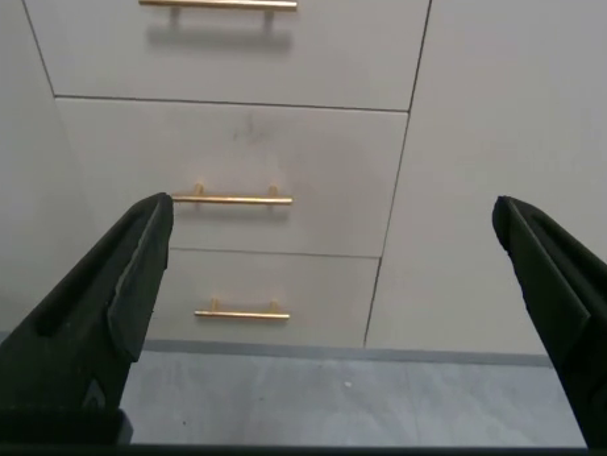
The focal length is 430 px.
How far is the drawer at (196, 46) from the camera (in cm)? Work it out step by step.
True size: about 38.8 cm
Opposite edges: (40, 46), (419, 46)
Apparent size = 419 - 40 = 379 px
Depth = focal length * true size / apparent size = 430 * 38.8 / 379 = 44.0 cm
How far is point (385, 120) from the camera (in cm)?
48.0
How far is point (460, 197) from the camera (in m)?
0.543
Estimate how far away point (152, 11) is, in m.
0.416
